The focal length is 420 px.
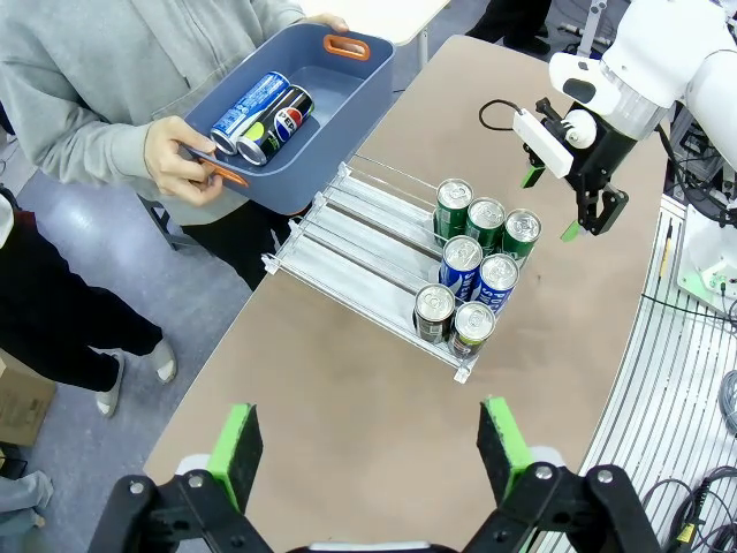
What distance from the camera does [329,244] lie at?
0.703 metres

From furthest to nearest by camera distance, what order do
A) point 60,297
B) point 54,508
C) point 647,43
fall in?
1. point 54,508
2. point 60,297
3. point 647,43

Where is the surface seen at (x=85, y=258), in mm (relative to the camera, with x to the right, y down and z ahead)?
(-1510, -120, 1845)

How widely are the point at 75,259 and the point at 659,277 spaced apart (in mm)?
2485

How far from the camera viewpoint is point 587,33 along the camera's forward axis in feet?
4.478

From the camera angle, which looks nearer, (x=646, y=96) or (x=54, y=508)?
(x=646, y=96)

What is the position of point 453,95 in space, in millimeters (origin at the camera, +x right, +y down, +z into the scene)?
(181, -404, 829)

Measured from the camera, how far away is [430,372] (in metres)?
0.607

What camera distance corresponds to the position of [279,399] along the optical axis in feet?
2.012

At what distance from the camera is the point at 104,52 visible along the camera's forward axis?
42.0 cm

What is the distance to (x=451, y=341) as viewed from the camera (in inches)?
22.35

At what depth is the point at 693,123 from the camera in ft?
4.858

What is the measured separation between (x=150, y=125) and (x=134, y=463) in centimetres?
150.4

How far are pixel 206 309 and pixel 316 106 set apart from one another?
4.319 ft

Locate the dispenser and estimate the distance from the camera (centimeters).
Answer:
(347, 220), 71.9 centimeters

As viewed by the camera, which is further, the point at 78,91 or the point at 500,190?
the point at 500,190

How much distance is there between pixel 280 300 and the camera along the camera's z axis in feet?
2.223

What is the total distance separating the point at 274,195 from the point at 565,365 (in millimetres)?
491
